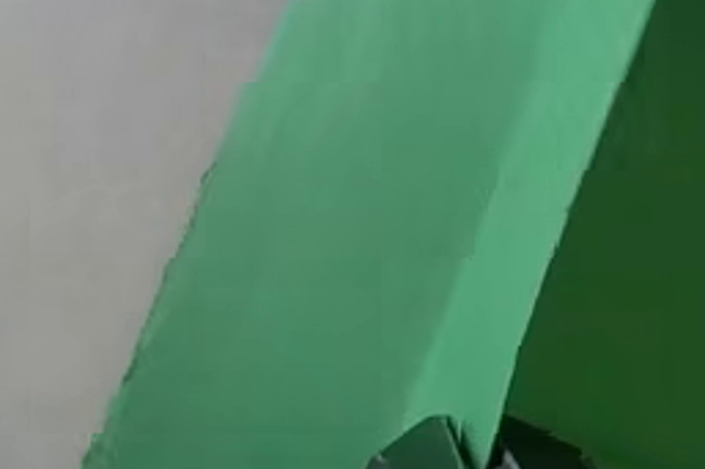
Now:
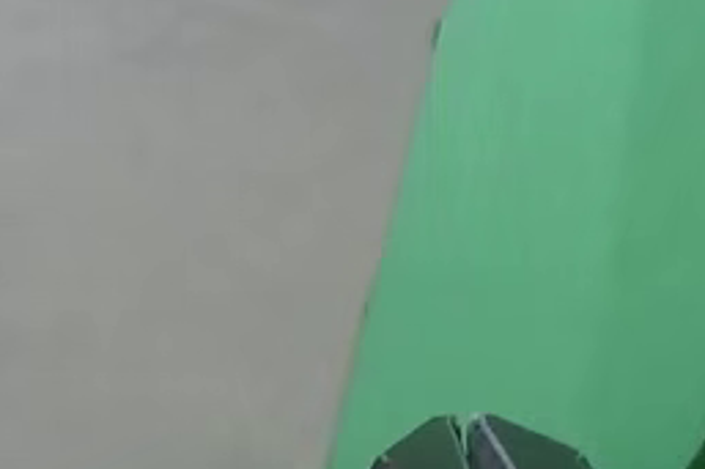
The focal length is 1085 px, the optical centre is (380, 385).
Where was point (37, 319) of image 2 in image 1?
out of view
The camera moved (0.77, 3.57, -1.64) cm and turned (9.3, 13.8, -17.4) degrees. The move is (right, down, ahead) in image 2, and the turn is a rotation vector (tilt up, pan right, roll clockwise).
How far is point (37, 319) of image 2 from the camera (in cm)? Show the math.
Same point in image 1: out of view, so can't triangulate
Estimated depth ≈ 13.9 cm
